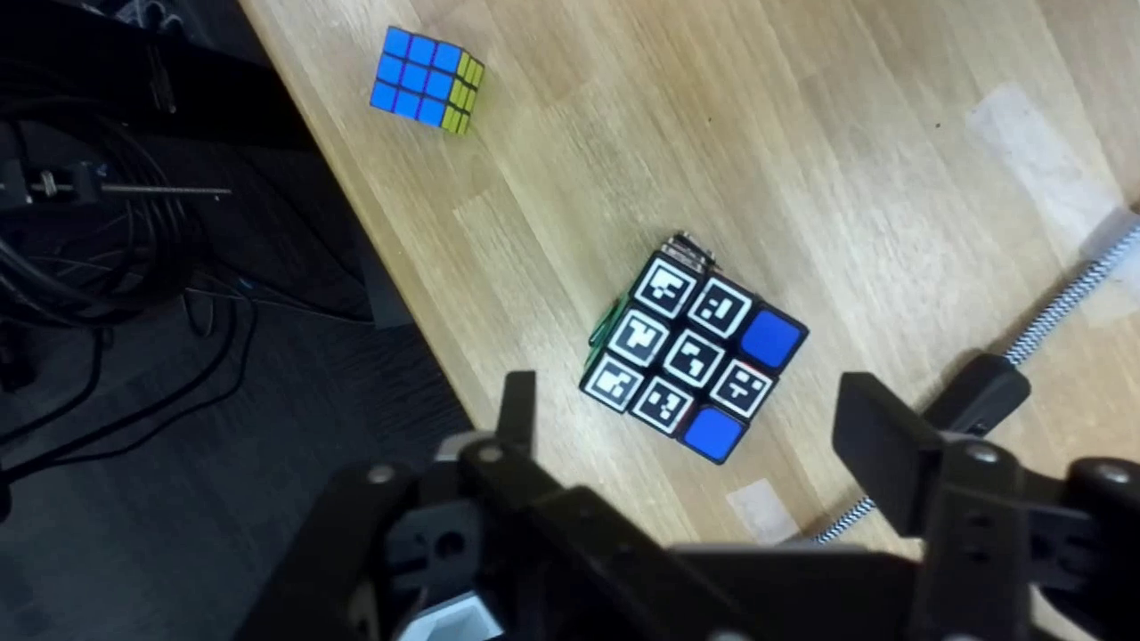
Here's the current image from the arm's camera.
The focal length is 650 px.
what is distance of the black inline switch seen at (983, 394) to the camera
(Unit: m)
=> about 0.234 m
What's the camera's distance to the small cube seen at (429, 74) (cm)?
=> about 23.0 cm
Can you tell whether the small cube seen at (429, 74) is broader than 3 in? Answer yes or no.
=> no
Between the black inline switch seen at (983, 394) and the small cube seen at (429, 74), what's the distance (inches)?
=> about 9.0 in
